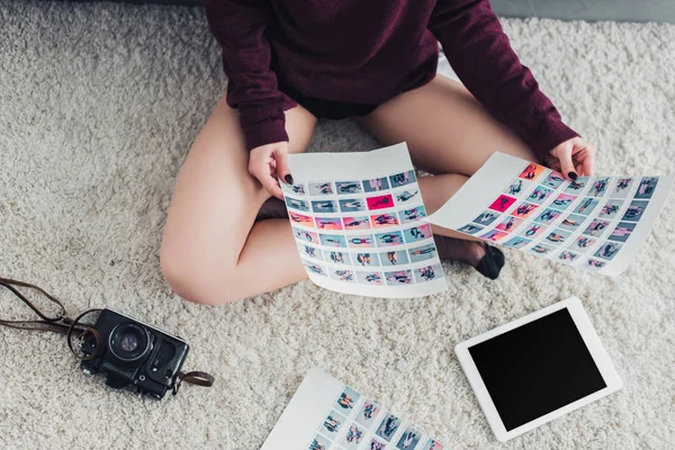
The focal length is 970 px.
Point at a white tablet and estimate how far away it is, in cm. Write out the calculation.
Position in the image: (537, 368)
Edge pixels: (474, 389), (602, 347)
Apparent size = √((602 - 474)² + (389 - 347)²) = 135 px
Actual size ≈ 22.8 cm
Distance = focal length × actual size / apparent size = 970 × 22.8 / 135 = 163.8 cm
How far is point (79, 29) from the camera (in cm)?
177.8
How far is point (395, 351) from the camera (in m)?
1.663
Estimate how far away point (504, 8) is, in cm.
177.5
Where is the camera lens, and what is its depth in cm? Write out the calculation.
Position in the image: (128, 342)
Edge pixels: (108, 345), (149, 339)
Apparent size = √((149 - 108)² + (345 - 339)²) = 41 px
Actual size ≈ 6.7 cm
Distance = focal length × actual size / apparent size = 970 × 6.7 / 41 = 158.5 cm
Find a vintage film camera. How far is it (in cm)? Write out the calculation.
Position in the image: (133, 354)
Edge pixels: (83, 338), (179, 371)
Apparent size = √((179 - 83)² + (371 - 338)²) = 102 px
Actual size ≈ 16.7 cm
Distance = focal length × actual size / apparent size = 970 × 16.7 / 102 = 158.8 cm
